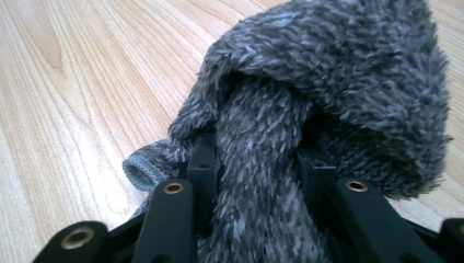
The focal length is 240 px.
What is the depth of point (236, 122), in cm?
7.8
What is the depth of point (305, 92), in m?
0.071
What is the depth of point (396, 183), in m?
0.077
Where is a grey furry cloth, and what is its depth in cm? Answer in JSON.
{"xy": [337, 59], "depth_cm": 6.9}
